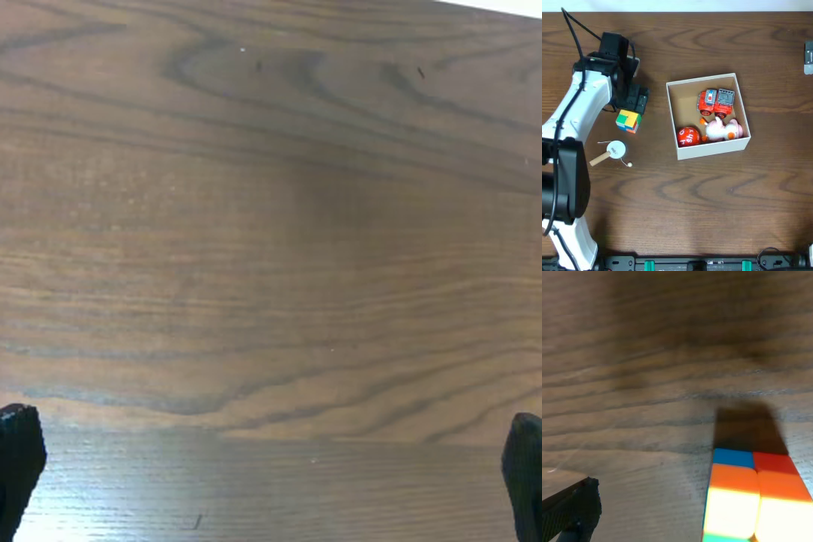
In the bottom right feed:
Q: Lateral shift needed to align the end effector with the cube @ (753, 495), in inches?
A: Right 0.7 inches
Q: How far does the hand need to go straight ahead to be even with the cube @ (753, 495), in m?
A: About 0.013 meters
